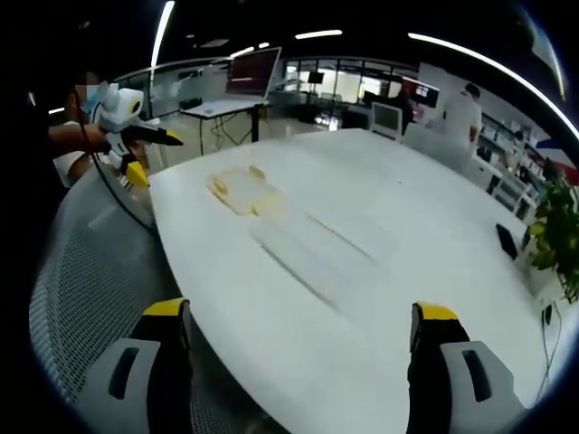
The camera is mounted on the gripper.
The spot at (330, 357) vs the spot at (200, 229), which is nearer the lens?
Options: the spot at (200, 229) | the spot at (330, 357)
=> the spot at (330, 357)
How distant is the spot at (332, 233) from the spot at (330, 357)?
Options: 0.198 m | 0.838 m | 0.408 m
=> 0.198 m
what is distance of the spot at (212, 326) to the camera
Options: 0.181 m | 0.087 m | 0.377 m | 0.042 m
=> 0.181 m
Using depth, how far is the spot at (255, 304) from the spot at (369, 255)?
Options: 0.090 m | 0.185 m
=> 0.185 m
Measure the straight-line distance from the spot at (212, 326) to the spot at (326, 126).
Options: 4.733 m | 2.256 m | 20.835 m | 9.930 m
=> 4.733 m
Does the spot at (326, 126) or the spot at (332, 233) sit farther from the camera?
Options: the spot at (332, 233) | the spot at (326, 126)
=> the spot at (326, 126)
